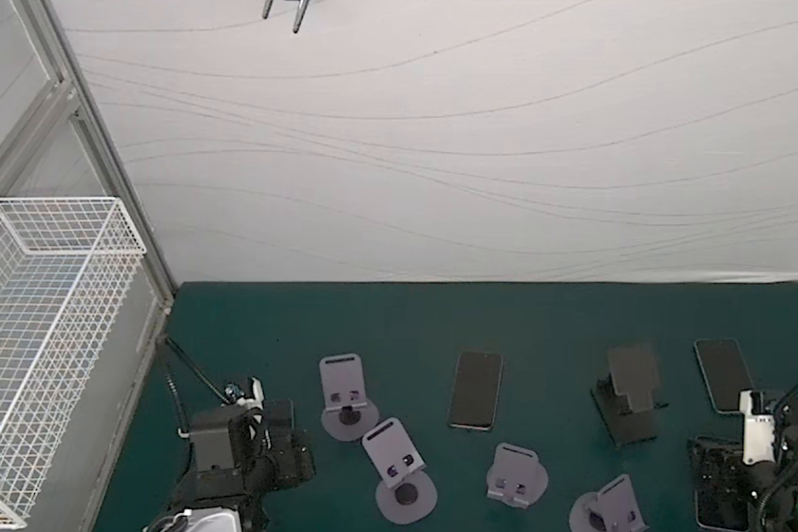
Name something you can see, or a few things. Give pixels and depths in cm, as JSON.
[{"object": "teal phone on black stand", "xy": [285, 448], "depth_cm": 84.6}, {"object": "black stand", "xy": [627, 405], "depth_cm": 99.2}]
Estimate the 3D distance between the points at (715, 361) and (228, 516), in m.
0.805
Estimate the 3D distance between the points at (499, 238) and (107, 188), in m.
0.619
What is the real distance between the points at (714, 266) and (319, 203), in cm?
68.7
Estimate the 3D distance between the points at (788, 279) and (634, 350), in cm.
46.1
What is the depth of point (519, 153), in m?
1.064
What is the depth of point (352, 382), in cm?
100.0
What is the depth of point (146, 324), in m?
1.221
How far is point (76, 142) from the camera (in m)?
1.008
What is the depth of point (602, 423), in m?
1.059
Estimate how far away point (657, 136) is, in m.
1.035
